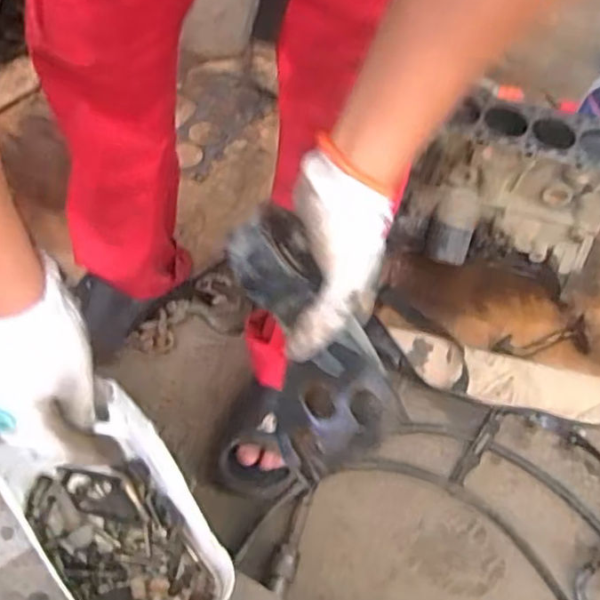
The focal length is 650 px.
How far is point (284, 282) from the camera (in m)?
0.463
